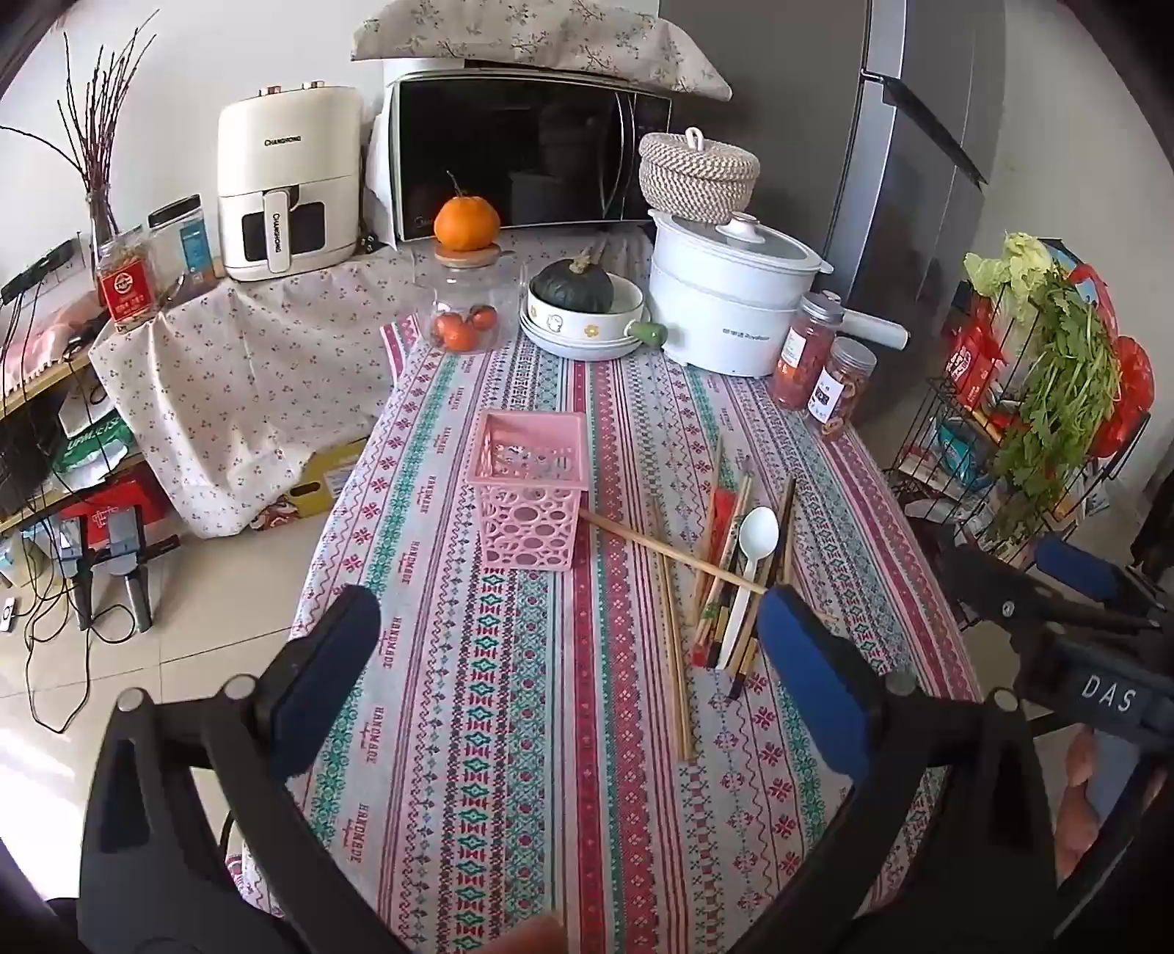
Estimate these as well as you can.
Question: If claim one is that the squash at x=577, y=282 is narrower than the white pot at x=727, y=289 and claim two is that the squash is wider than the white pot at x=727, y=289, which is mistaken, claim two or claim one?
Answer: claim two

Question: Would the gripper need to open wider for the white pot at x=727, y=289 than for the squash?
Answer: yes

